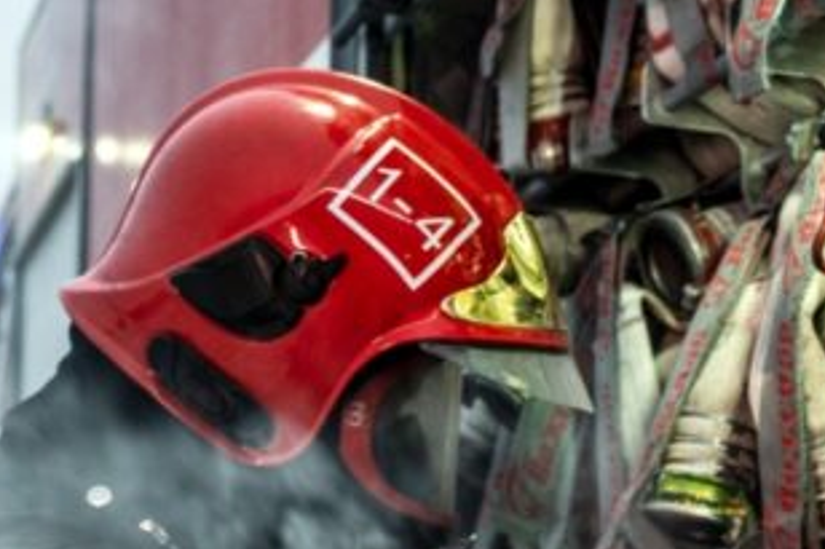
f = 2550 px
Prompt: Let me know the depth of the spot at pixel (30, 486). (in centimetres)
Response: 164.9 centimetres

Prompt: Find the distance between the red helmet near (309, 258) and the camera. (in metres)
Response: 1.722 metres

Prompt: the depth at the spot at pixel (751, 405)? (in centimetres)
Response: 184.5 centimetres

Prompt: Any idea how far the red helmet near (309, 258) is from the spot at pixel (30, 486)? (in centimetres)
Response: 24.6 centimetres

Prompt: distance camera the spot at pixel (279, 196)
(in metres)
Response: 1.733 metres

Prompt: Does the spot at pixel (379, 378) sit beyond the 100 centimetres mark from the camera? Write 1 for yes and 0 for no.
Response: 1

